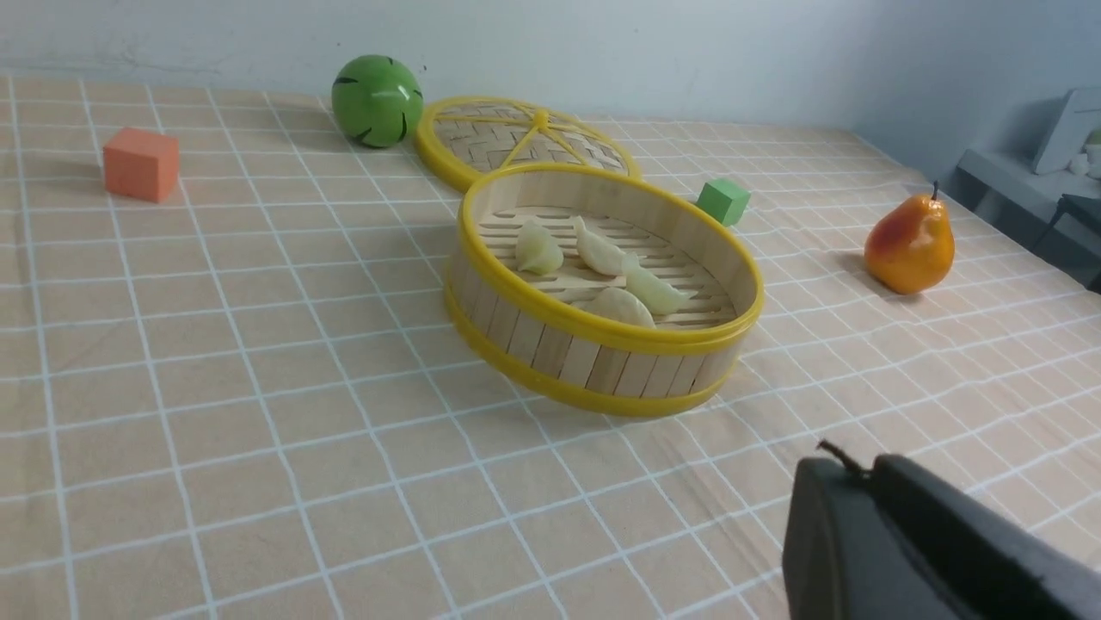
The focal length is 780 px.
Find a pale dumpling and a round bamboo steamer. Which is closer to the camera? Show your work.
Pale dumpling: at (540, 257), depth ≈ 54.4 cm
Round bamboo steamer: at (617, 368), depth ≈ 47.9 cm
Compare the depths: 47.9 < 54.4
Closer: round bamboo steamer
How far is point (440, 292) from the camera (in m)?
0.553
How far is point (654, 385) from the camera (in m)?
0.495
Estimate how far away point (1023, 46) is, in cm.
121.0
